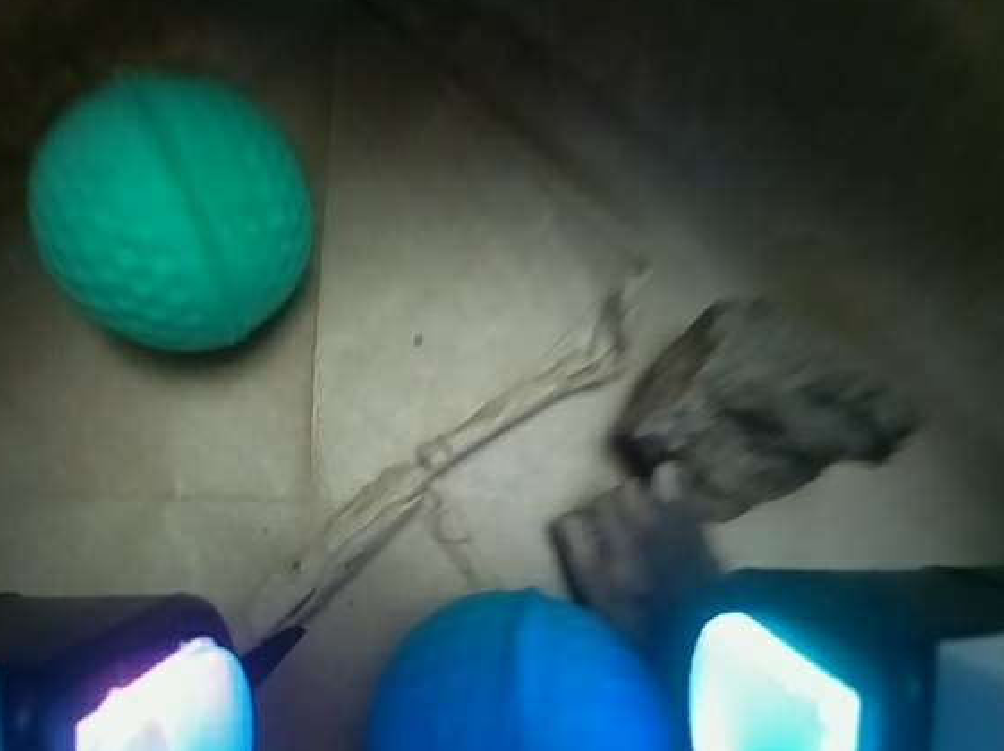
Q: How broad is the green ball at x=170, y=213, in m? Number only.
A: 0.038
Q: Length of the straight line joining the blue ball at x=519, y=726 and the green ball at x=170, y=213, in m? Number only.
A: 0.075
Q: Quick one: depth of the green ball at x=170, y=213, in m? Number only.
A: 0.074
